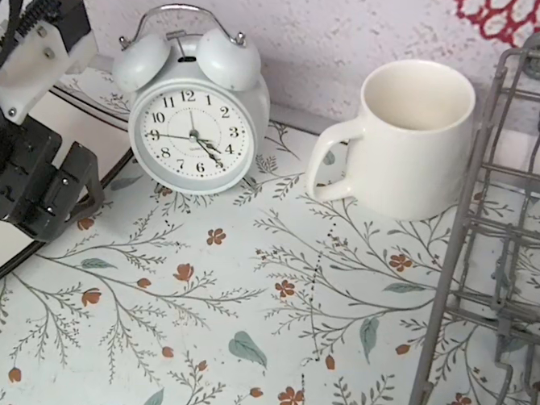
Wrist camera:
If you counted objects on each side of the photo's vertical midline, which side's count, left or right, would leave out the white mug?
left
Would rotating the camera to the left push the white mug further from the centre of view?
yes
